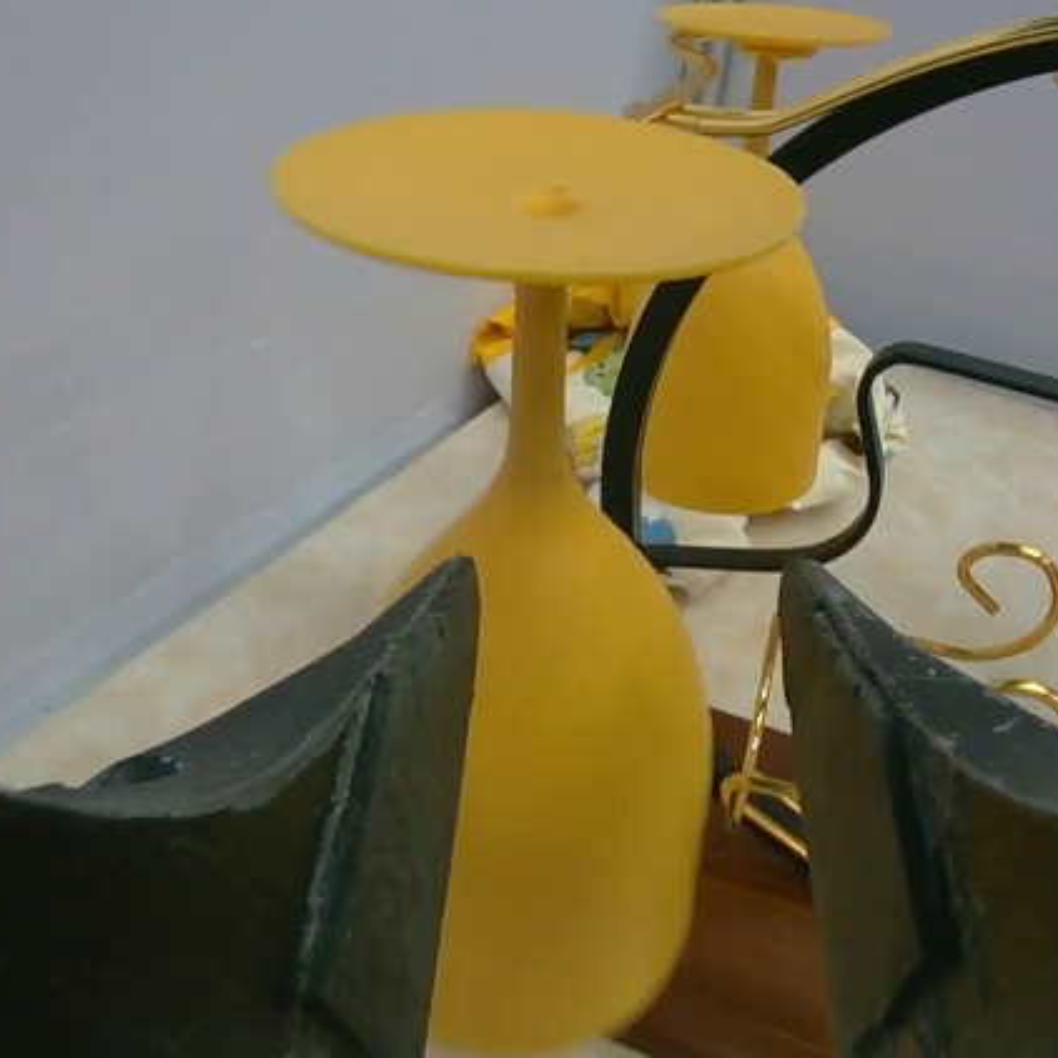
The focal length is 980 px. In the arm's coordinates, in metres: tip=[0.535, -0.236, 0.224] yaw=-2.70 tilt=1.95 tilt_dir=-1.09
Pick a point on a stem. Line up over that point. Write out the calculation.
Stem: at (537, 462)
Spot straight below the gripper: (610, 767)
Offset right in the picture ≈ -0.017 m
Offset up in the picture ≈ 0.021 m
Picture right, in the arm's axes = (cos(yaw), sin(yaw)) = (cos(-2.70), sin(-2.70)) = (-0.904, -0.427)
Picture up, in the arm's axes = (-sin(yaw), cos(yaw)) = (0.427, -0.904)
Move = offset right · picture right + offset up · picture up = -0.017 · (-0.904, -0.427) + 0.021 · (0.427, -0.904) = (0.024, -0.012) m
New position = tip + move = (0.535, -0.236) + (0.024, -0.012) = (0.559, -0.248) m
Length of the move = √(0.024² + (-0.012)²) = 0.027 m
Lined up already (within 0.02 m)? 0.027 ≥ 0.02, so no
